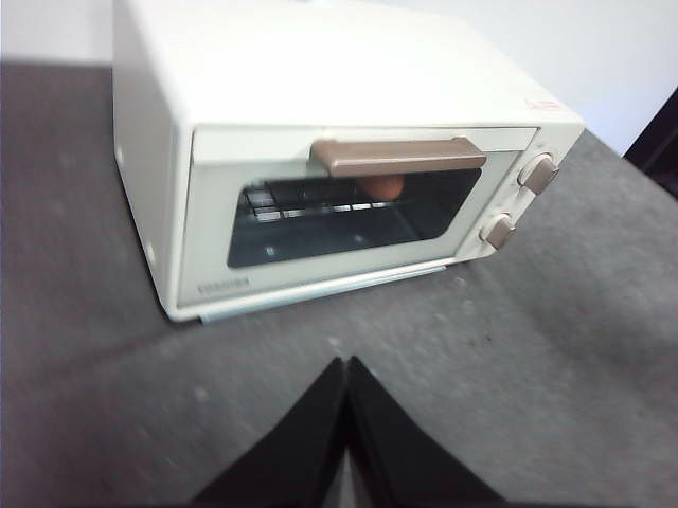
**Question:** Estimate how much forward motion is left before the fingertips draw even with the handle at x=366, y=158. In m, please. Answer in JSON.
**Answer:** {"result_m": 0.200}

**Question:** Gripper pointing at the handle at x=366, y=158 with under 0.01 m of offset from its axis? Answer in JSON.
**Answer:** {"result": false}

